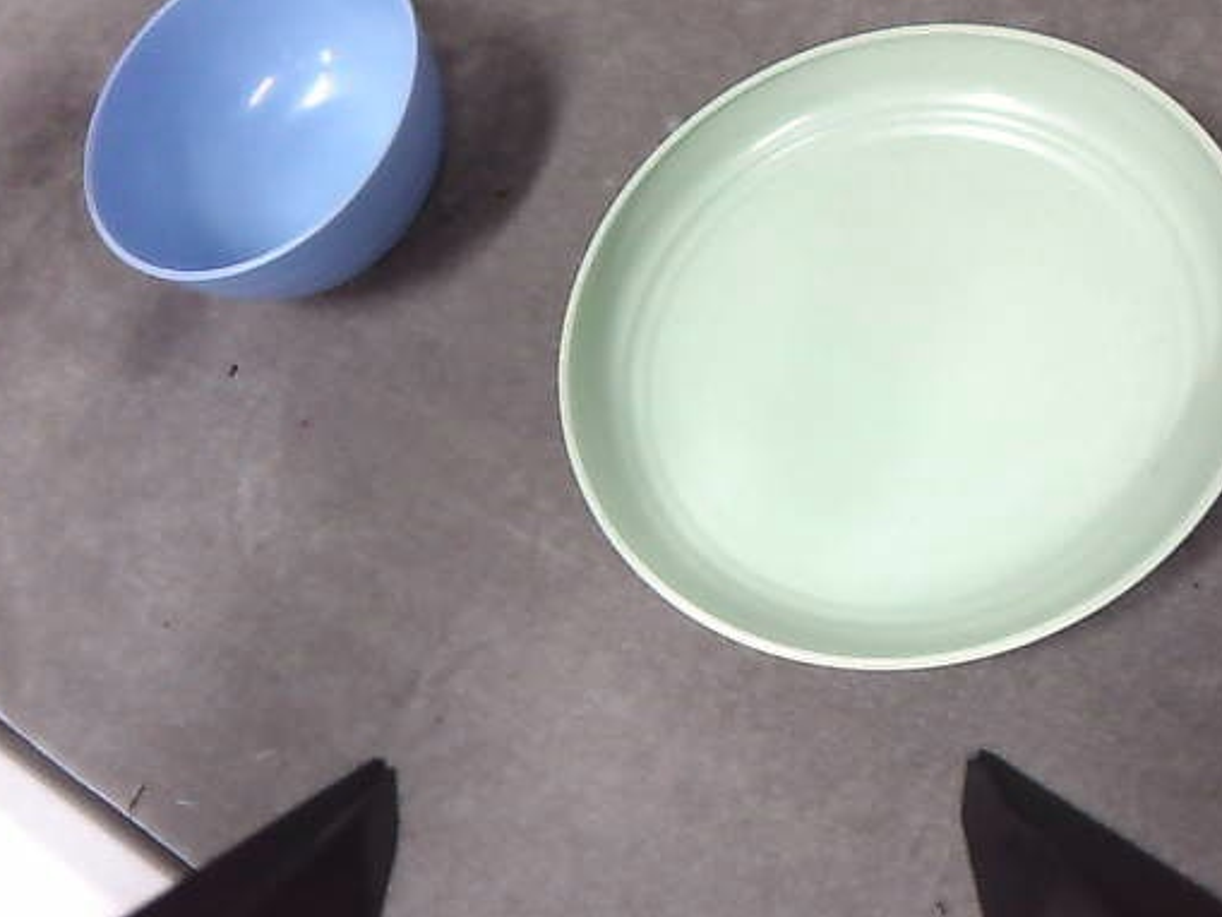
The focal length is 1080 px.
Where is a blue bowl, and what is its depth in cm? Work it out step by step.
Position in the image: (260, 121)
Opposite edges: (90, 129), (440, 129)
Span in the image = 440 − 90 = 350 px
True span ≈ 13.1 cm
Depth = focal length × true span ÷ span in the image = 1080 × 13.1 ÷ 350 = 40.4 cm
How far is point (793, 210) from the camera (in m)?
0.36
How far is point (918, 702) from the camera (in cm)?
30.4
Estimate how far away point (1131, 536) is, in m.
0.28
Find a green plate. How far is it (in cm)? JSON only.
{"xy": [923, 337], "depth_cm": 33.1}
